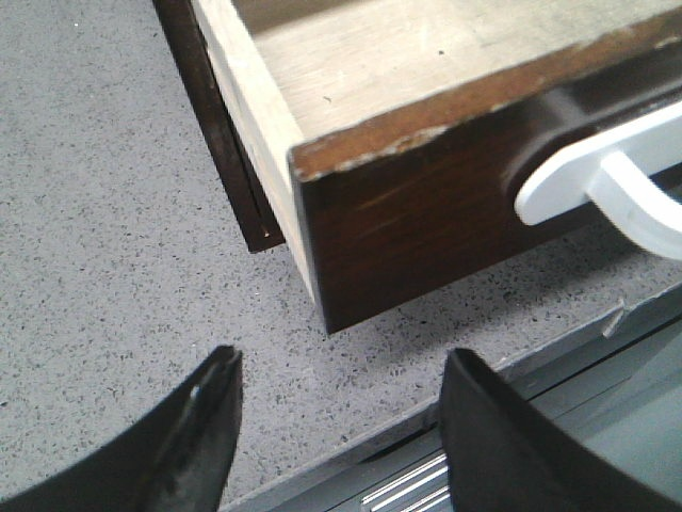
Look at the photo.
- Relative distance to fingertips: is the drawer located at (416, 204) or the white handle located at (609, 182) closer?
- The drawer
